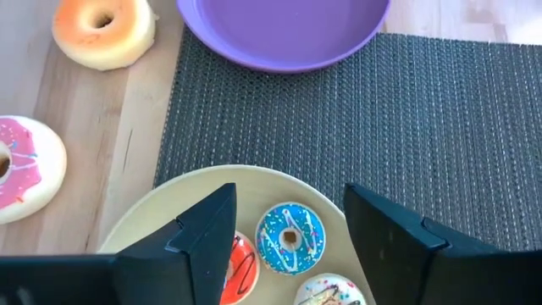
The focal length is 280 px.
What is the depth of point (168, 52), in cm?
25.2
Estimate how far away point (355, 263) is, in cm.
19.1
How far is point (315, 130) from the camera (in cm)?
23.4
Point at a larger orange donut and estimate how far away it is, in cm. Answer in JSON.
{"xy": [243, 270], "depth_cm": 18.6}
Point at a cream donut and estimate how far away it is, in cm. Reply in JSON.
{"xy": [32, 151], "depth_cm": 20.1}
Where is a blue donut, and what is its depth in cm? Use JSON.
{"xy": [290, 231], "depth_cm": 19.7}
